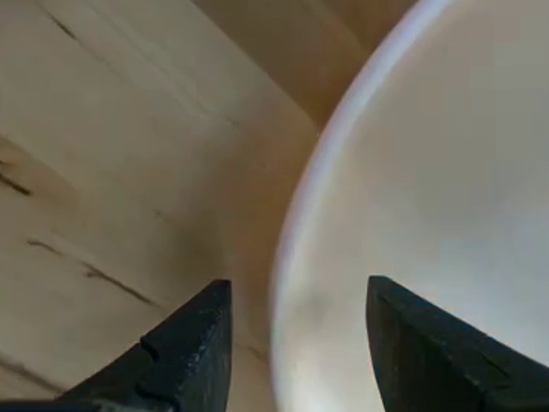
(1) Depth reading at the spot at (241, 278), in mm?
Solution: 116 millimeters
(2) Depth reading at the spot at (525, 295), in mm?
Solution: 133 millimeters
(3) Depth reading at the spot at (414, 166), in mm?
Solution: 112 millimeters
